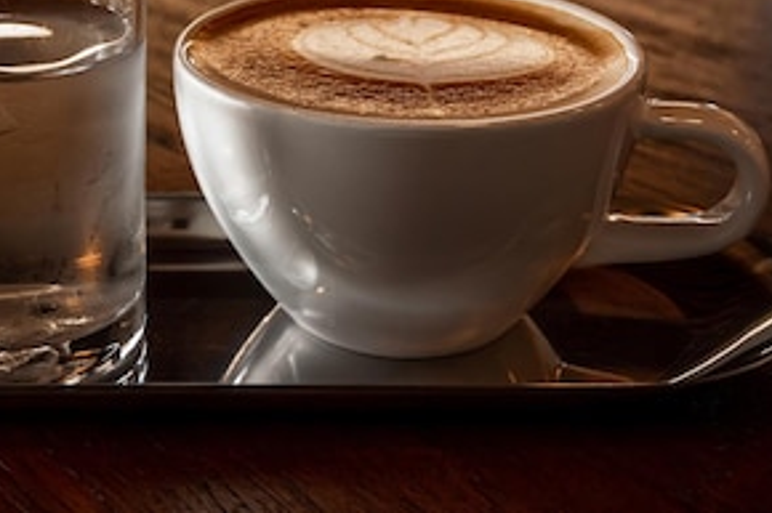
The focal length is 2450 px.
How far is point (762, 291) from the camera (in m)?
0.63
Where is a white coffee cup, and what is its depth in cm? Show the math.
Location: (435, 152)
Edges: (185, 131), (765, 184)
Span in pixels = √((765 - 185)² + (184 - 131)²) = 582 px
Actual span ≈ 13.8 cm
Depth = focal length × actual span / span in pixels = 2450 × 13.8 / 582 = 58.1 cm
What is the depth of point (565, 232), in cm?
57.8
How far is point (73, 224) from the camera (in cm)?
58.8
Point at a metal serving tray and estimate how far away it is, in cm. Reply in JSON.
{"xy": [291, 362], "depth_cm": 58.6}
